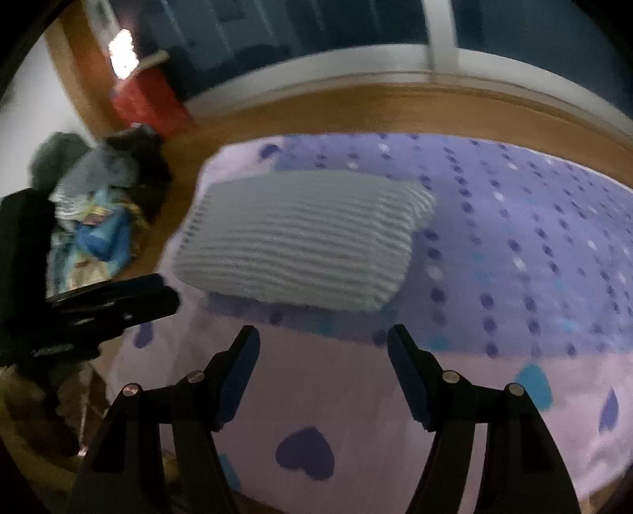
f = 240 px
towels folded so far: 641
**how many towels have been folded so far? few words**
641 towels

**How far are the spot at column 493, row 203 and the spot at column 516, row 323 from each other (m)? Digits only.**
0.109

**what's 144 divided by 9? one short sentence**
144 divided by 9 is 16.

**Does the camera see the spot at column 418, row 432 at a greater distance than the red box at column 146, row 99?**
No

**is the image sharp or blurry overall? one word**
Blurry

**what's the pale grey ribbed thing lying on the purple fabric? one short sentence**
It looks like a folded piece of ribbed cloth.

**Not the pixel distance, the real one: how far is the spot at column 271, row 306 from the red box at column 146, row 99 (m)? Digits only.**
0.505

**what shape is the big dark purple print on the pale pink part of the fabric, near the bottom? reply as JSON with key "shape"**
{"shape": "heart"}

